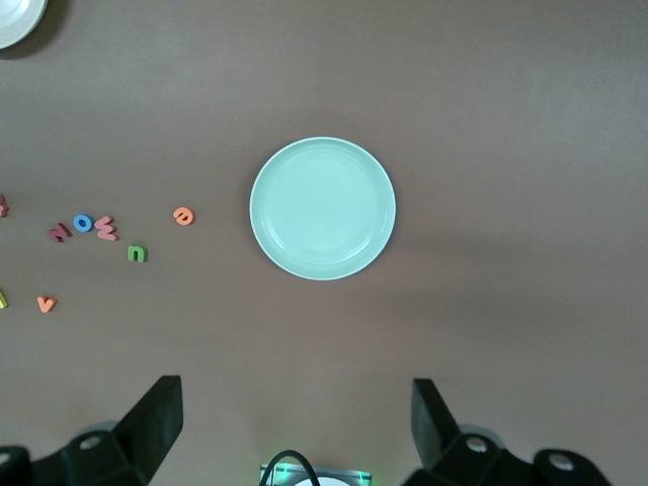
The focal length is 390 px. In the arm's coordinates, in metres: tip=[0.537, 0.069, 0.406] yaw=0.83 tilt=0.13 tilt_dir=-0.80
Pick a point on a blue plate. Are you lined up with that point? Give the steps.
Blue plate: at (322, 201)
Spot straight below the gripper: (318, 216)
Error right in the picture ≈ 0.007 m
Error up in the picture ≈ 0.022 m
Picture right, in the arm's axes = (cos(yaw), sin(yaw)) = (cos(0.83), sin(0.83)) = (0.675, 0.738)
Picture up, in the arm's axes = (-sin(yaw), cos(yaw)) = (-0.738, 0.675)
Move = error right × picture right + error up × picture up = 0.007 × (0.675, 0.738) + 0.022 × (-0.738, 0.675) = (-0.012, 0.020) m
Target = tip + move = (0.537, 0.069) + (-0.012, 0.020) = (0.525, 0.089) m
Length of the move = √((-0.012)² + 0.020²) = 0.023 m
Lined up (within 0.02 m)? 0.023 ≥ 0.02, so no
